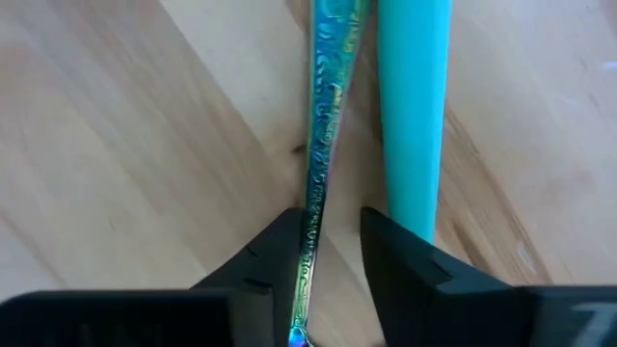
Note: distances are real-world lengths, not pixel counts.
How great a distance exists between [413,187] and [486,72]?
42mm

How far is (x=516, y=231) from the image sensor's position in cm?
10.4

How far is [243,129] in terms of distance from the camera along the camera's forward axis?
0.097 metres

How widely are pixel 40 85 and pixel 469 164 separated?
13.4cm

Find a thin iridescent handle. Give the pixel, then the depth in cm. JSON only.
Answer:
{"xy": [323, 125], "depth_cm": 9.3}

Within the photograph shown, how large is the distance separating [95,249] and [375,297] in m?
0.093

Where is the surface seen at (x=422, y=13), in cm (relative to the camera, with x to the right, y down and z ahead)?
(2.8, -3.9, 7.6)

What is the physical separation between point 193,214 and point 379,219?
59 millimetres

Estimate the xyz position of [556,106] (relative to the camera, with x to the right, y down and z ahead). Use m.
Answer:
(0.076, -0.020, 0.095)

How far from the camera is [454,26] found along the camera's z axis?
0.296 ft

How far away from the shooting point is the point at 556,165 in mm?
99

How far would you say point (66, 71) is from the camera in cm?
9.3

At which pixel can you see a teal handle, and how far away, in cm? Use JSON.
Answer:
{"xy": [413, 106], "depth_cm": 8.2}

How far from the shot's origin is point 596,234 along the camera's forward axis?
104 millimetres

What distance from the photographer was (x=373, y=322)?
112mm

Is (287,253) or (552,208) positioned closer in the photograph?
(287,253)

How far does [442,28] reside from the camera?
0.078 metres

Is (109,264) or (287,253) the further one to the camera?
(109,264)
